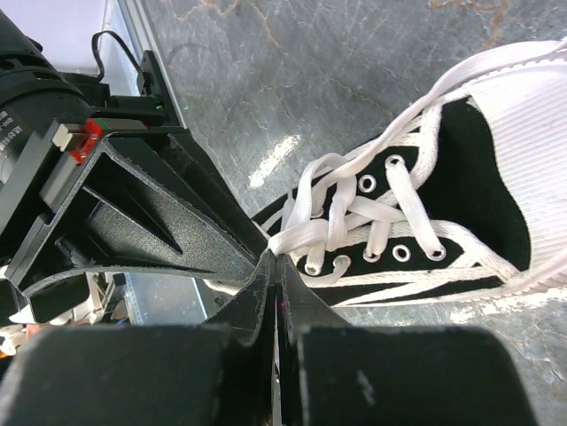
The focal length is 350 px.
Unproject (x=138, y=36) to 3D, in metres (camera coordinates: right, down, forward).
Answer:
(-0.217, -0.268, 0.520)

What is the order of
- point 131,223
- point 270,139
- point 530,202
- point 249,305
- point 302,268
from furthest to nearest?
point 270,139
point 302,268
point 131,223
point 530,202
point 249,305

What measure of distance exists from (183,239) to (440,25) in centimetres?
17.0

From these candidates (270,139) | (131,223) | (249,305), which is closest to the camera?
(249,305)

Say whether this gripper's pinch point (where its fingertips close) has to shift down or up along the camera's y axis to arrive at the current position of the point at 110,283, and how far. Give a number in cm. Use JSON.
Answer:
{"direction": "down", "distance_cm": 14.7}

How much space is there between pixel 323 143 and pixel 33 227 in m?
0.19

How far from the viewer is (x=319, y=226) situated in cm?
14.7

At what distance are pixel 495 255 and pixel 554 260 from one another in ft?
0.06

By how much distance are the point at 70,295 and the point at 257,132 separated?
19.8 centimetres

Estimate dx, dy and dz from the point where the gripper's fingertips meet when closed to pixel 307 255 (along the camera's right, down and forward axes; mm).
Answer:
(15, 0, 26)

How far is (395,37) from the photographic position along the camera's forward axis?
20.1 centimetres

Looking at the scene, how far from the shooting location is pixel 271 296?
9.9 cm

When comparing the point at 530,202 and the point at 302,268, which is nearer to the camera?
the point at 530,202

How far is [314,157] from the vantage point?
0.27m

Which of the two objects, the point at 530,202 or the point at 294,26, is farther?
the point at 294,26

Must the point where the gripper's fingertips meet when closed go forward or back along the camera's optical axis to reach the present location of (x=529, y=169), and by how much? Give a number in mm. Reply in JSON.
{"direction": "back", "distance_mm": 21}

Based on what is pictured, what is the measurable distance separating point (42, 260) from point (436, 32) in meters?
0.23

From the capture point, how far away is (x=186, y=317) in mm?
533

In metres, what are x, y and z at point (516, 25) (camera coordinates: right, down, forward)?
(0.107, -0.085, 0.155)

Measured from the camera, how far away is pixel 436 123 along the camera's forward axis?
0.15 metres

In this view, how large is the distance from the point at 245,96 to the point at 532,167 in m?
0.26

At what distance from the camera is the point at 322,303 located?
3.62 inches

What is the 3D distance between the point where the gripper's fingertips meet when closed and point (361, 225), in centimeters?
4.8

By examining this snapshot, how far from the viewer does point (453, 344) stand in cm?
3.3

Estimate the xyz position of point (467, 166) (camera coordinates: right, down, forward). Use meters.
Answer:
(0.077, -0.020, 0.143)

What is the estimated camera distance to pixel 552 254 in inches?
5.03

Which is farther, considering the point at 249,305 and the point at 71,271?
the point at 71,271
